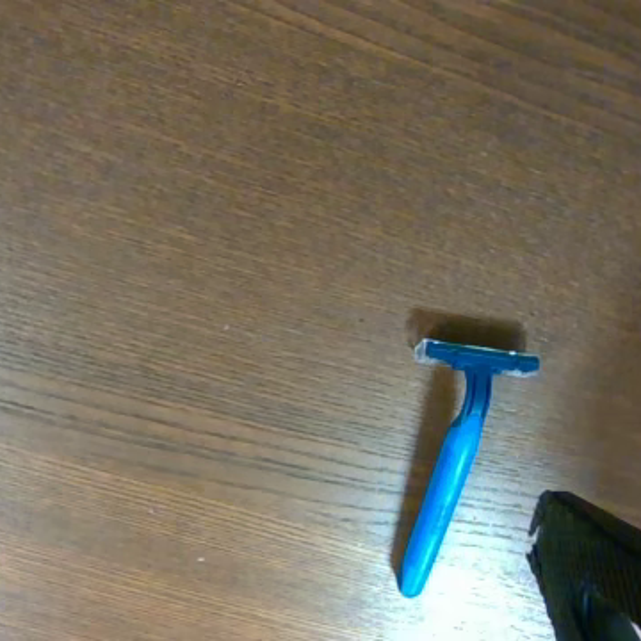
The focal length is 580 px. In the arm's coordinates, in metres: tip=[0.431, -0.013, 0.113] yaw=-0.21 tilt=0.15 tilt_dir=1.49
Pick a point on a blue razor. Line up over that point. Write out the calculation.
Blue razor: at (481, 362)
Where the gripper would land: (268, 315)
Gap right in the image: about 0.075 m
Gap up in the image: about -0.013 m
Image right, in the arm's axes = (cos(yaw), sin(yaw)) = (cos(-0.21), sin(-0.21)) = (0.978, -0.208)
Image up, in the arm's axes = (-sin(yaw), cos(yaw)) = (0.208, 0.978)
Move = gap right * image right + gap up * image up = 0.075 * (0.978, -0.208) + (-0.013) * (0.208, 0.978) = (0.071, -0.028) m
New position = tip + move = (0.431, -0.013) + (0.071, -0.028) = (0.502, -0.041) m
Length of the move = sqrt(0.071^2 + (-0.028)^2) = 0.076 m
Lined up before the move (within 0.02 m)? 0.076 >= 0.02, so no
